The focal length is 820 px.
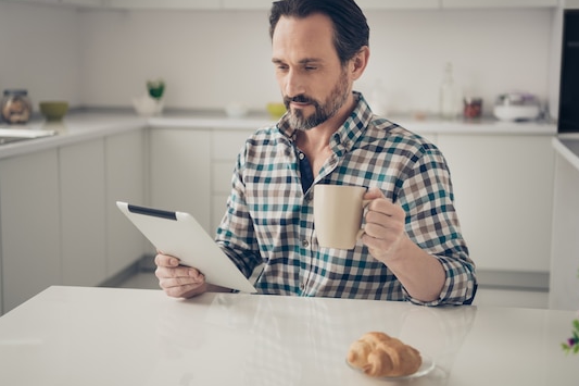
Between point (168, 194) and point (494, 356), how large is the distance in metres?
3.41

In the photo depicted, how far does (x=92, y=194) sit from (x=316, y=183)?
2.29 meters

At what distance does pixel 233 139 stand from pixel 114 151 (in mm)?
660

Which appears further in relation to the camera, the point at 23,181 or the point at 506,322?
the point at 23,181

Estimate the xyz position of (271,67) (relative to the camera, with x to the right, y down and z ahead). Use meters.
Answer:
(-0.11, -0.74, 4.87)

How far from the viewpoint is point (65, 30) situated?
189 inches

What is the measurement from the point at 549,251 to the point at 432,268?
2997mm

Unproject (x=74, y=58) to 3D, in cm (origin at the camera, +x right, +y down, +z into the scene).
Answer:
(-129, -81, 495)

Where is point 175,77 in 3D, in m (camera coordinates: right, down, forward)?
(-0.69, -0.70, 4.98)

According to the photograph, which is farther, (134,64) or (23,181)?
(134,64)

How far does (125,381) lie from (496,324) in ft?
2.02

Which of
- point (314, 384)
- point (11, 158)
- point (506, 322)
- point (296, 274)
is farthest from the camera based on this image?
point (11, 158)

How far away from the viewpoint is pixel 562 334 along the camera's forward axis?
1.32m

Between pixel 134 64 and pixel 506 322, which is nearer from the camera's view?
pixel 506 322

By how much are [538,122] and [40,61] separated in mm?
2713

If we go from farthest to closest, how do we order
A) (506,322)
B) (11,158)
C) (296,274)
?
(11,158)
(296,274)
(506,322)

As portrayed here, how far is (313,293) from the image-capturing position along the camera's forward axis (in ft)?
5.70

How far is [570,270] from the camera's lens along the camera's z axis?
3.42 m

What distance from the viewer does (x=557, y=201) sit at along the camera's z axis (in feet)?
11.7

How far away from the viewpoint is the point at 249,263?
185 cm

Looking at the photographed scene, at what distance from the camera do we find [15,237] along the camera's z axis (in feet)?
10.3

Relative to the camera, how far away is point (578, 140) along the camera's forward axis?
3419 millimetres

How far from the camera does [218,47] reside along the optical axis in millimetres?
4922
